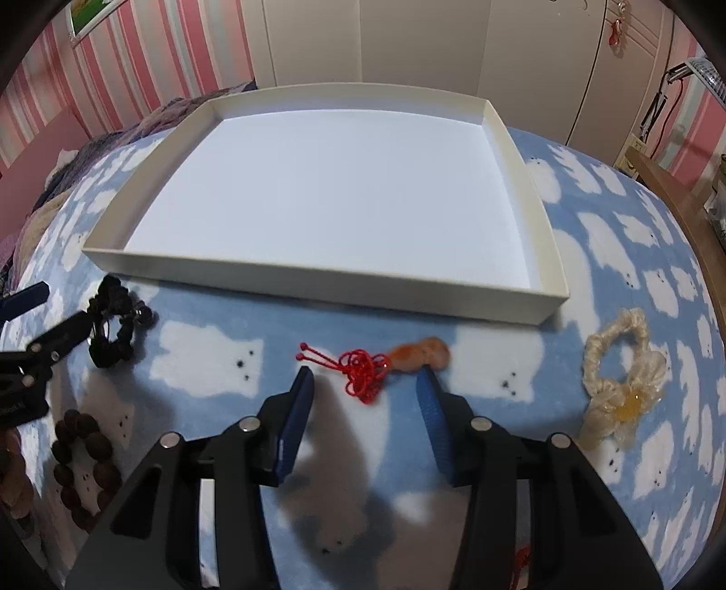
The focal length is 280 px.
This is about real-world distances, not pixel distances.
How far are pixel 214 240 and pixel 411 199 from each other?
0.139 meters

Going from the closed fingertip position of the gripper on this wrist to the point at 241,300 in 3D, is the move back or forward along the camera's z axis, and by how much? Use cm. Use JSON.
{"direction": "forward", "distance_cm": 2.0}

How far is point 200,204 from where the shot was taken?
0.618 feet

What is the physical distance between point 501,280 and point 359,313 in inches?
3.39

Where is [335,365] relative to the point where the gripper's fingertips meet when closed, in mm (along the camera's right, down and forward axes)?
(-14, -5, 0)

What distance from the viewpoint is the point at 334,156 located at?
0.683 feet

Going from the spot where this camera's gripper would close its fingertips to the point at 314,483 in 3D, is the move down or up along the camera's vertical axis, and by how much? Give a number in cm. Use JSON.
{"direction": "down", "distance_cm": 4.7}

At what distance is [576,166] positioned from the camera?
0.709 ft

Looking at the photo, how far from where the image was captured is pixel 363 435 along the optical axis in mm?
115

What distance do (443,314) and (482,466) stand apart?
0.306ft

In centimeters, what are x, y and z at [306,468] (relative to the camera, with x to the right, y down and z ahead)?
(-2.6, 7.7, 10.7)

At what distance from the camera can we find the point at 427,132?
228 mm

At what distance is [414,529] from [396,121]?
12.48 inches

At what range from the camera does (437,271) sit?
0.507 feet

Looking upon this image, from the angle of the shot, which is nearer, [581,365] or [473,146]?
[581,365]

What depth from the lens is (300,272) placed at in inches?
4.71

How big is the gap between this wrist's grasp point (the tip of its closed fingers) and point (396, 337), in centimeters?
2.4

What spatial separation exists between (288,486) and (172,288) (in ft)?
0.460

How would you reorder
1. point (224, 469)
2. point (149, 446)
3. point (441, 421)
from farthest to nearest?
point (149, 446) → point (441, 421) → point (224, 469)

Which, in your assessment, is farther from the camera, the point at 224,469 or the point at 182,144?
the point at 182,144

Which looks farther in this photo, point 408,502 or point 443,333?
point 443,333

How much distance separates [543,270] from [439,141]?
15.9cm

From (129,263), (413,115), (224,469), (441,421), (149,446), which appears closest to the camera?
(224,469)

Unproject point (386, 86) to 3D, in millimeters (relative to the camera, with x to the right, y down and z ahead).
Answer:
(23, -217, 225)

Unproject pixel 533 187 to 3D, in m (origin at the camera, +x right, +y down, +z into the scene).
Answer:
(0.109, -0.071, 0.145)

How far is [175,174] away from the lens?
215 mm

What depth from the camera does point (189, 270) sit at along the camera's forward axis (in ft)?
0.438
